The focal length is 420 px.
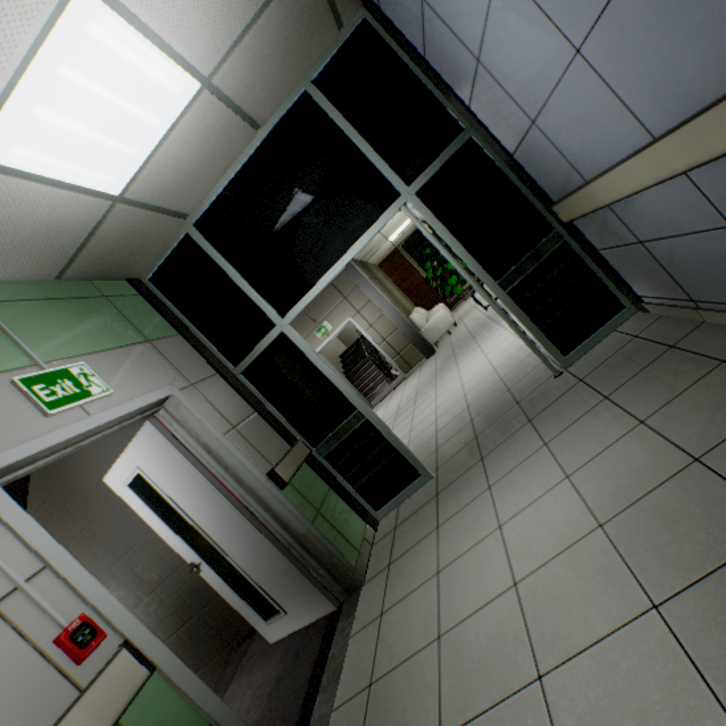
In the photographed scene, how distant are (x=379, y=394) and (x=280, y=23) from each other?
34.6ft

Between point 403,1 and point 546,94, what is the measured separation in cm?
130

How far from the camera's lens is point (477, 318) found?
9.85 metres

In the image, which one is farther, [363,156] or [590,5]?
[363,156]

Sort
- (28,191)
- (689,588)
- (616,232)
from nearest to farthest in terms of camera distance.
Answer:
(689,588) → (28,191) → (616,232)

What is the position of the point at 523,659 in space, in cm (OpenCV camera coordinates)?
(65, 119, 167)

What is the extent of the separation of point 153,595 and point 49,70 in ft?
15.8

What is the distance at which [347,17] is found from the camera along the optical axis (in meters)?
3.33

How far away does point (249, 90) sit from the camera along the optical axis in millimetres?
3165

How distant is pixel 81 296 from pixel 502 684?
3.66m

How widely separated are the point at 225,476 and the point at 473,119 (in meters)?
3.33

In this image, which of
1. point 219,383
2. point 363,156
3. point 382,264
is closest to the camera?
point 363,156

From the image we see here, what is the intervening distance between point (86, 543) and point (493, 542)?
177 inches

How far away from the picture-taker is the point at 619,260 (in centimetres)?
301

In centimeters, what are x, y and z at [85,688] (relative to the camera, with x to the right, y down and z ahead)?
(-104, 123, 163)

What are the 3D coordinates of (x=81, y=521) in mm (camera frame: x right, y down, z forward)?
(-3022, 1709, 4667)

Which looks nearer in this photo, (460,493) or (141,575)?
(460,493)

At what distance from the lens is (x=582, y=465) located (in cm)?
237

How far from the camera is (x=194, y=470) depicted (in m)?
3.31

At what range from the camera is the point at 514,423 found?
3554mm

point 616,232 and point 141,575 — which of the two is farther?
point 141,575

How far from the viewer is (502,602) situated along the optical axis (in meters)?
2.01

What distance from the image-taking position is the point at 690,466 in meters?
1.78
